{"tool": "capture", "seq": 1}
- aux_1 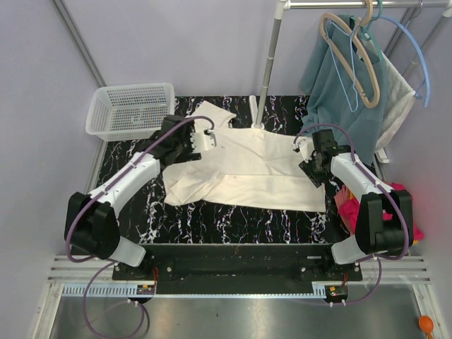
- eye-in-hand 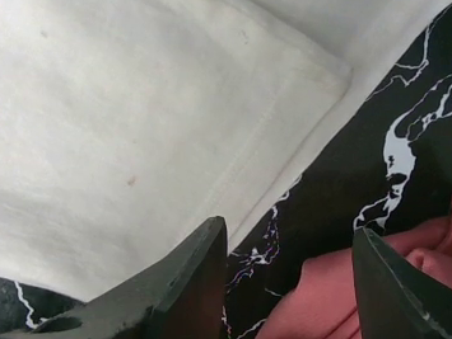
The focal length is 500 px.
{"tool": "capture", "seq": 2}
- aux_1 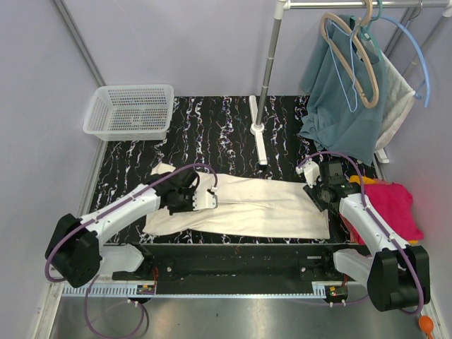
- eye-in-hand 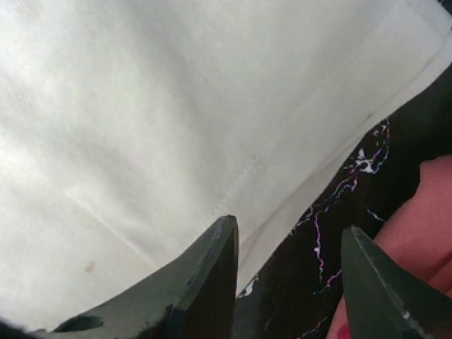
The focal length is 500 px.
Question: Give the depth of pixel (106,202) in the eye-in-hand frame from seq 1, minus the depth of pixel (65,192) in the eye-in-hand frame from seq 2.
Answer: 3.7 cm

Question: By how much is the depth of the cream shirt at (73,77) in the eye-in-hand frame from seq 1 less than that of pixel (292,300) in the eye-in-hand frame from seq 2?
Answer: 4.1 cm

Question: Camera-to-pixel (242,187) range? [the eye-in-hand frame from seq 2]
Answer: 18.0 cm

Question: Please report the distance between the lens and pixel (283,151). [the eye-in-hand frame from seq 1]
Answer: 20.8 cm

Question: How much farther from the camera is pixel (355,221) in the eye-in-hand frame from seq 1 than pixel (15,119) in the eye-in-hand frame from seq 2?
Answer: 8.0 cm

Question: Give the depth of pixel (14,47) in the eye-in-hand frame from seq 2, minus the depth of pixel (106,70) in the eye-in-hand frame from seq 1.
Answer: -3.1 cm

